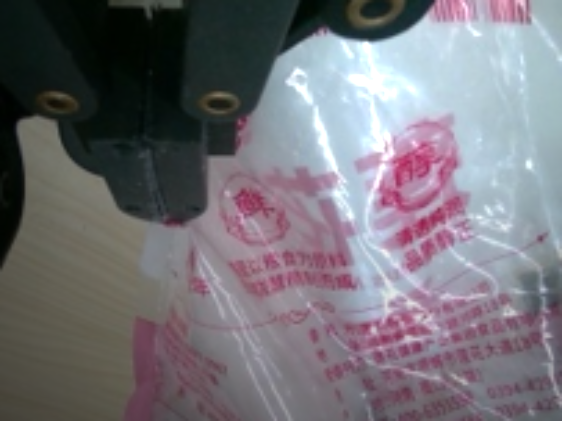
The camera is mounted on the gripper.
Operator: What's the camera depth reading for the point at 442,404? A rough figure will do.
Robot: It's roughly 17 centimetres from the lens.
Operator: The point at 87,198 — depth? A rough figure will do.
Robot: Somewhere near 25 centimetres.
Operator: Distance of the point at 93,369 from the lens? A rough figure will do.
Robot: 33 centimetres.
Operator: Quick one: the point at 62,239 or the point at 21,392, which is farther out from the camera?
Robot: The point at 21,392 is the more distant one.
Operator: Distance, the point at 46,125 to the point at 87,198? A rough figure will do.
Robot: About 5 centimetres apart.
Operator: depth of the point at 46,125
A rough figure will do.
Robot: It's about 22 centimetres away.
